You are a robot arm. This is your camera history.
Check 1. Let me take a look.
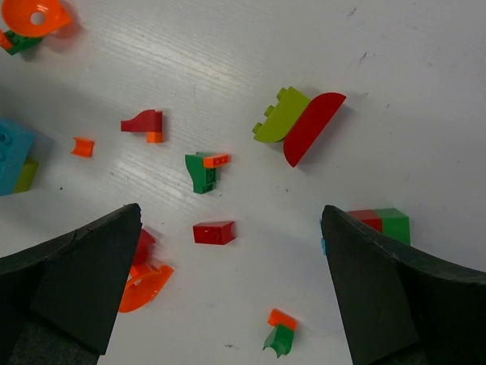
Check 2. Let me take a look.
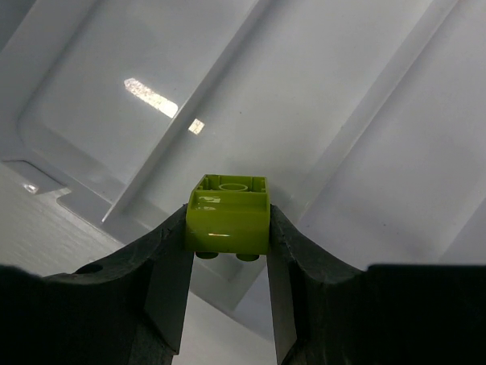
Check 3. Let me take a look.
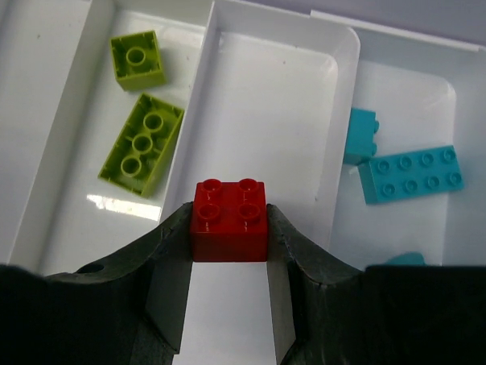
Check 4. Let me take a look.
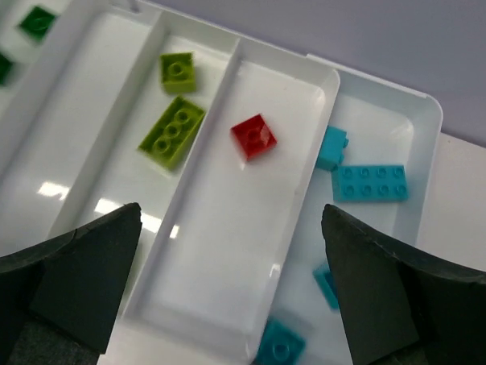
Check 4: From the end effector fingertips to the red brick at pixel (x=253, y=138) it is 5.8 inches.
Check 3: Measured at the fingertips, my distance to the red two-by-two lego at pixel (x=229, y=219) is 0.8 inches.
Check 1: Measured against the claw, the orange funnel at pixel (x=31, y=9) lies left.
